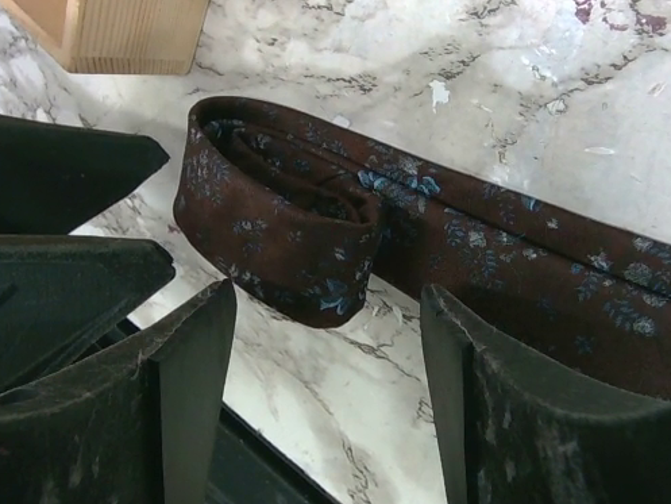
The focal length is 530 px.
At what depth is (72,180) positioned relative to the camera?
0.651ft

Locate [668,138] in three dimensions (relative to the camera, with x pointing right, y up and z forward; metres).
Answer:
(0.081, 0.028, 0.124)

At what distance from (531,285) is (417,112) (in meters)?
0.063

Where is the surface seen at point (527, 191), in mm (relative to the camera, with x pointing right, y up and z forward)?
(55, 17, 149)

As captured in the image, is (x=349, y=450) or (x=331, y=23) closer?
(x=331, y=23)

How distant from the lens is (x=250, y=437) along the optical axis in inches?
10.42

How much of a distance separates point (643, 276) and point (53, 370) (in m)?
0.151

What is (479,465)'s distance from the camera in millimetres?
86

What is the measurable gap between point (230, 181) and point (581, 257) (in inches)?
3.86

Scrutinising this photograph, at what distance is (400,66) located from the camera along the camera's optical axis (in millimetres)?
164

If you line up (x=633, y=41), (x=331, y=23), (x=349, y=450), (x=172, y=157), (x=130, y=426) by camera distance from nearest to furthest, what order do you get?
(x=130, y=426)
(x=633, y=41)
(x=331, y=23)
(x=349, y=450)
(x=172, y=157)

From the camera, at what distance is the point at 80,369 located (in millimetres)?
90

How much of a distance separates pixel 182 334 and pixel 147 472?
2.7 centimetres

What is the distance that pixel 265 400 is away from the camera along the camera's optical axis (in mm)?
249

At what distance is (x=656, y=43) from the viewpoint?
0.121 metres

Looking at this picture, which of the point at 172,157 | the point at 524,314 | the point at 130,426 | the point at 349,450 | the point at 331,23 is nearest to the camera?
the point at 130,426

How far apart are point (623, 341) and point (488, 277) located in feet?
0.122

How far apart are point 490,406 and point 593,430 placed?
0.110ft

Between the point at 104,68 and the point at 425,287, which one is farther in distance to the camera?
the point at 104,68

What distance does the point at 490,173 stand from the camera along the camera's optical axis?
0.508 feet

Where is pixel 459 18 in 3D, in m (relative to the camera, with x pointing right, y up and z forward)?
(0.036, 0.068, 0.149)

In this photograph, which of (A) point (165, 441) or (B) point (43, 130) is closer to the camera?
(A) point (165, 441)

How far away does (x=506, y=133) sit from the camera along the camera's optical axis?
5.85 inches
